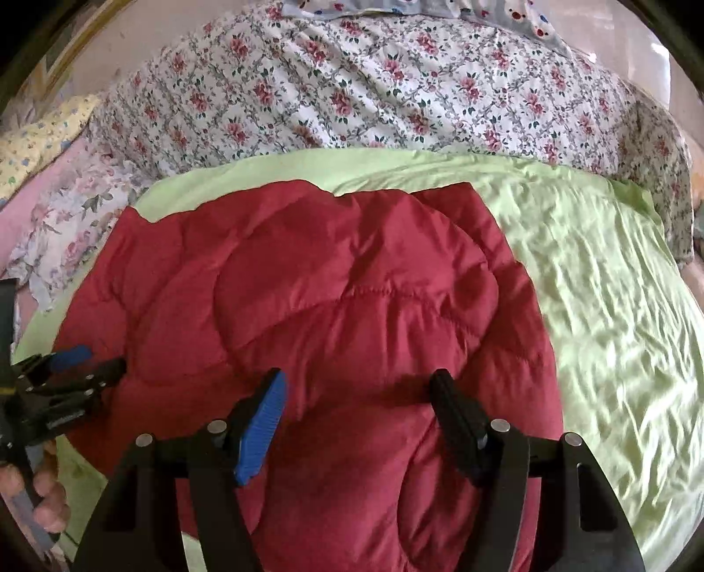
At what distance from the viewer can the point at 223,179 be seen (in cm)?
42.7

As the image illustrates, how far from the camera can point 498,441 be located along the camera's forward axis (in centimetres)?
6.4

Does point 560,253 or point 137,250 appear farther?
point 560,253

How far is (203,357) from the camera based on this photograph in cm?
13.8

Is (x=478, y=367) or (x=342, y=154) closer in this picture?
(x=478, y=367)

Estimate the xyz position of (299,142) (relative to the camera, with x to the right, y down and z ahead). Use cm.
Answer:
(-10.8, -30.0, 44.5)

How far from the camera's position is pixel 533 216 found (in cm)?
31.3

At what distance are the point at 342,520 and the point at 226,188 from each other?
49.1cm

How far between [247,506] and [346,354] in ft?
0.294

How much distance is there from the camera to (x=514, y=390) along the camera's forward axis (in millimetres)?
111

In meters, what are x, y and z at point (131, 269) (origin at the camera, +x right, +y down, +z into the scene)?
(-0.213, -0.030, 0.190)

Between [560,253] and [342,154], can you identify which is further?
[342,154]

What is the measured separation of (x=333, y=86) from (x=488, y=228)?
1.243 feet

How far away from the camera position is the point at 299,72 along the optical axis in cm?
33.3

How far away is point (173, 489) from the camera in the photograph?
2.08 inches

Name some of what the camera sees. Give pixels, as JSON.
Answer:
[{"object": "green sheet", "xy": [616, 308]}]

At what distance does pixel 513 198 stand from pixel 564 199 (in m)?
0.108

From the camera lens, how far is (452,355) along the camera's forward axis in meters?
0.131
